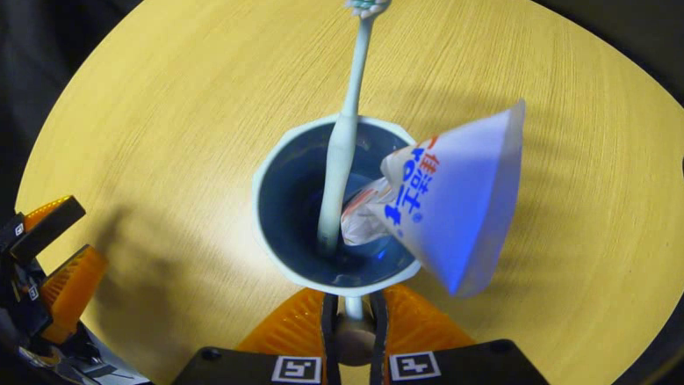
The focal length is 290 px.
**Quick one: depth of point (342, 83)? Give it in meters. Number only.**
0.250

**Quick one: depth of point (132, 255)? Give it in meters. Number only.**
0.254

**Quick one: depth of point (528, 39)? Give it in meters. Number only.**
0.232

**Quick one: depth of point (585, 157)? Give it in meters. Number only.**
0.206

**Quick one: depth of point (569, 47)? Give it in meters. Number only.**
0.223

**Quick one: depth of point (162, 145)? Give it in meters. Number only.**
0.265

